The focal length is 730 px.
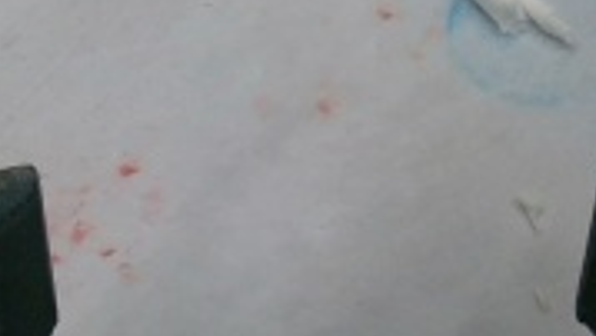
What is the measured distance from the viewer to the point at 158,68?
0.179 metres

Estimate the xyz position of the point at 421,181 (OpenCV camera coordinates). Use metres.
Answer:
(0.024, 0.003, 0.144)

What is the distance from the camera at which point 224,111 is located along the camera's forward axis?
0.546ft

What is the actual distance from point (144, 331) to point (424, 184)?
62mm

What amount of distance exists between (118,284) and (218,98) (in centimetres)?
5.0

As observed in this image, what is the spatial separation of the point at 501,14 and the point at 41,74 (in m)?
0.113

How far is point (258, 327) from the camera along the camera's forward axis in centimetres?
13.3

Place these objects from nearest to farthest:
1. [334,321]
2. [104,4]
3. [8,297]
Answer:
[8,297]
[334,321]
[104,4]

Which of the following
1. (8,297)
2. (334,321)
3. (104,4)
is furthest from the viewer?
(104,4)

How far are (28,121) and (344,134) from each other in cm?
8.0

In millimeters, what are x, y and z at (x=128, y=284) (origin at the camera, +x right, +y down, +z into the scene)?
(-35, 24, 145)

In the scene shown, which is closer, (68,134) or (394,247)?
(394,247)

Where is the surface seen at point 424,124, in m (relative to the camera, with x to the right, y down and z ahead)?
(0.026, -0.009, 0.153)

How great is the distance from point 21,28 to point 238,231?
0.097 meters

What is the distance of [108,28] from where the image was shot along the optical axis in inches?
7.57

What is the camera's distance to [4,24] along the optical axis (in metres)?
0.203

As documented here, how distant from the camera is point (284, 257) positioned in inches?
5.54

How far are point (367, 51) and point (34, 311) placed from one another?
0.099 meters

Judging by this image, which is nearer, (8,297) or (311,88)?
(8,297)

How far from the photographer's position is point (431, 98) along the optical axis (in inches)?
6.15

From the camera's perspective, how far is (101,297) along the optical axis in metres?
0.144

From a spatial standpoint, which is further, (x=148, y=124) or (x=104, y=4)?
(x=104, y=4)

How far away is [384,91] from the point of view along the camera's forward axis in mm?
160
